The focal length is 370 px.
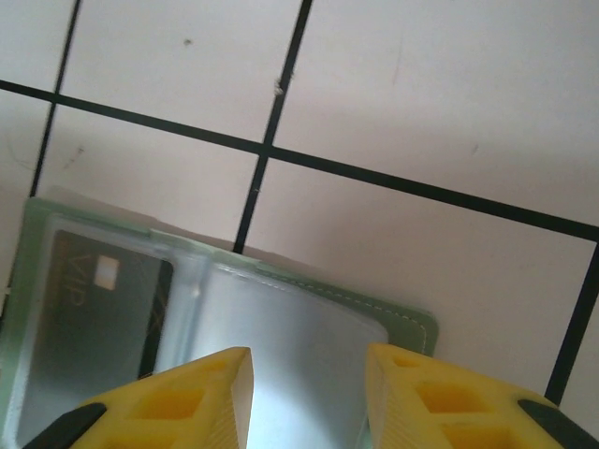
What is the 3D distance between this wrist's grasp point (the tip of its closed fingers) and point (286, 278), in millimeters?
34

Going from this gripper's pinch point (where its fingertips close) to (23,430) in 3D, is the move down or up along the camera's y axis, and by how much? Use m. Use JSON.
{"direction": "down", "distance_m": 0.051}

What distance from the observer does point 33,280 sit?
0.505 ft

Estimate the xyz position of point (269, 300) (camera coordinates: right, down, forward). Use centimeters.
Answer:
(-1.0, 2.3, 12.0)

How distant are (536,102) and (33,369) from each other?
8.08 inches

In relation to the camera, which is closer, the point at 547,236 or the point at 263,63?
the point at 547,236

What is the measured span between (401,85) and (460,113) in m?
0.019

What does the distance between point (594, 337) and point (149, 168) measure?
14.8 centimetres

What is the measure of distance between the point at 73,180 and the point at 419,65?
13.7 cm

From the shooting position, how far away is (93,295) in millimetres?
142

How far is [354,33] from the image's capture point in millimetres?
115

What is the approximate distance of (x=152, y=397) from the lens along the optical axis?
0.069 m

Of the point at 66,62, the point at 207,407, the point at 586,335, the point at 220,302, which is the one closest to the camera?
the point at 207,407

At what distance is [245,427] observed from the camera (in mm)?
87

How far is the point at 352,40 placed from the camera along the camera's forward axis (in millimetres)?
116

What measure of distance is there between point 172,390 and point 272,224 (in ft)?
0.208

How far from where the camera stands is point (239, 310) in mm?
121

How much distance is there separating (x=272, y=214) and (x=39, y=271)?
10.6 centimetres

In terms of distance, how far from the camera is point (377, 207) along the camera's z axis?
0.369ft

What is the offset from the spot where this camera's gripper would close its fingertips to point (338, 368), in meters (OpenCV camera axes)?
(0.010, 0.009, 0.022)

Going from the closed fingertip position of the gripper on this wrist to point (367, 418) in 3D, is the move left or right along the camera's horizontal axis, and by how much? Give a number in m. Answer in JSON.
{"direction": "right", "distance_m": 0.019}

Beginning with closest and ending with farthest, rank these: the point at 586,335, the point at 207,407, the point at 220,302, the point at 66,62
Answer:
the point at 207,407 < the point at 586,335 < the point at 220,302 < the point at 66,62

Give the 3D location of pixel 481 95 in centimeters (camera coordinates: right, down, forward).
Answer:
(5.2, -3.8, 10.4)

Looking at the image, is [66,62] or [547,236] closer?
[547,236]

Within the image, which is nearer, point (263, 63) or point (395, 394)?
point (395, 394)

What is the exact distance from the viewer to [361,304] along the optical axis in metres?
0.113

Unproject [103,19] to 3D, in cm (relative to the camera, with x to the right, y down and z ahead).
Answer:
(-7.8, -8.4, 14.6)
